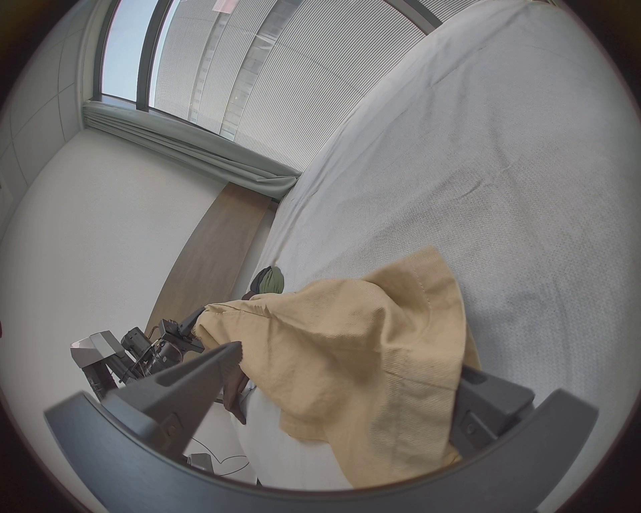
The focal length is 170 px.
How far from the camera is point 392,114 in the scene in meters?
0.325

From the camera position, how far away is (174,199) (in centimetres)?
99.8

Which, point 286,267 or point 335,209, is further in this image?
point 286,267

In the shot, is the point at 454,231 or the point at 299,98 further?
the point at 299,98

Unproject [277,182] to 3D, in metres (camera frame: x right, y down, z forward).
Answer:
(-0.316, -0.547, 1.198)

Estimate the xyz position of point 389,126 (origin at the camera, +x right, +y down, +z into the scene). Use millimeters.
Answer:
(156, -292, 313)

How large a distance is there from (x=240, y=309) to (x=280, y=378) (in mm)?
115

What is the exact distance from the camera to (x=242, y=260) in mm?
1073

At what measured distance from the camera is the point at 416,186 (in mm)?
188

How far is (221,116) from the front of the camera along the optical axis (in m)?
0.937

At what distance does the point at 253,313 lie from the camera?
0.199 meters

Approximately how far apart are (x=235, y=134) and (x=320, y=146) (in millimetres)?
648

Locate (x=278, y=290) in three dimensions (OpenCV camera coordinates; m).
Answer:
(-0.116, 0.095, 0.475)

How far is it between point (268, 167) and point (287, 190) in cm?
22.3

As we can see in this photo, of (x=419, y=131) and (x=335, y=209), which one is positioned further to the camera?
(x=335, y=209)

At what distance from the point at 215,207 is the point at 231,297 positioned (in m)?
0.662

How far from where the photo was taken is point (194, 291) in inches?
33.16

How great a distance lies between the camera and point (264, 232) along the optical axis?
130.8 cm

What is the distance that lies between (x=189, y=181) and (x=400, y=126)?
1508mm

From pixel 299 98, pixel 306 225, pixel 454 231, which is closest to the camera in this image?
pixel 454 231

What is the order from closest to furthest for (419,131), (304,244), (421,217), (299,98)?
(421,217), (419,131), (304,244), (299,98)

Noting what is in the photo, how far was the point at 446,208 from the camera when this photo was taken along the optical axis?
0.142 m

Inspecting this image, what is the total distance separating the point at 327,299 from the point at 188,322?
1.125 feet
